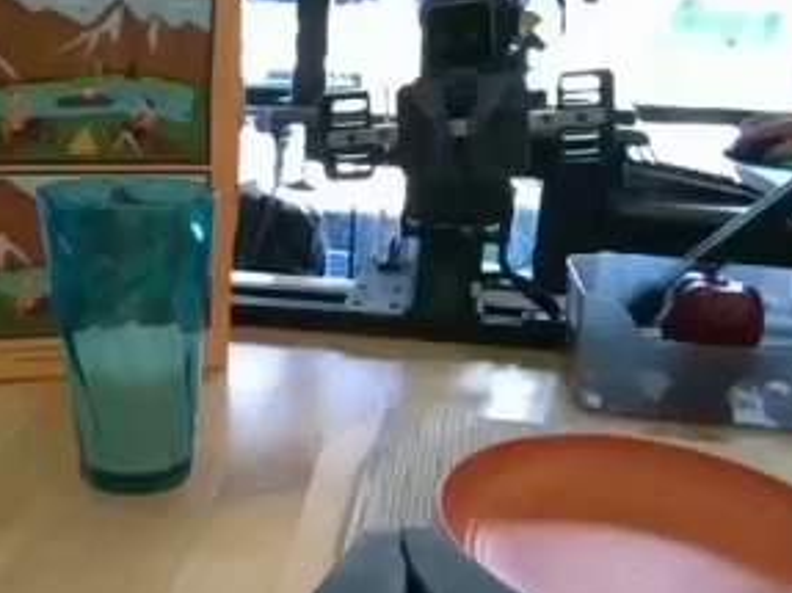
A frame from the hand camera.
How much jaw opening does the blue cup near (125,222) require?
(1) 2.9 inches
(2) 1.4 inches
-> (1) 2.9 inches
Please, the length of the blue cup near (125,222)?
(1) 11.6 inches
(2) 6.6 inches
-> (2) 6.6 inches
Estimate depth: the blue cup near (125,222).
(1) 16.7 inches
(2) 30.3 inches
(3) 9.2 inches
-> (1) 16.7 inches
